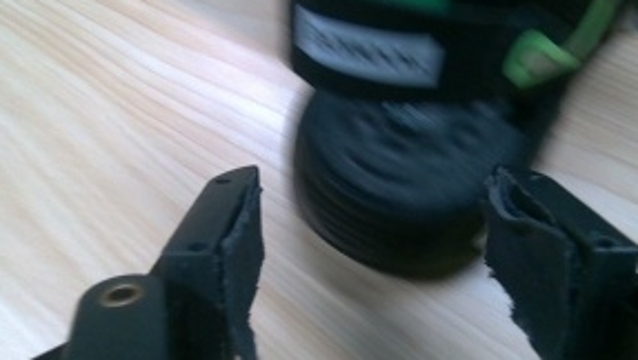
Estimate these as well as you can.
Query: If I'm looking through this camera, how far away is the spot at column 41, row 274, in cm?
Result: Maybe 14.7 cm.
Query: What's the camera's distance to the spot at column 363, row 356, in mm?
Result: Looks like 133 mm.
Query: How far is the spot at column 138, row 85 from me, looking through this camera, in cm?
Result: Looks like 17.8 cm.
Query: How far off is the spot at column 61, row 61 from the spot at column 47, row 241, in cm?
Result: I get 7.4 cm.
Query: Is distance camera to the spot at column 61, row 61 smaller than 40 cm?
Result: yes
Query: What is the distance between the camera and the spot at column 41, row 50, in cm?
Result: Maybe 18.9 cm.
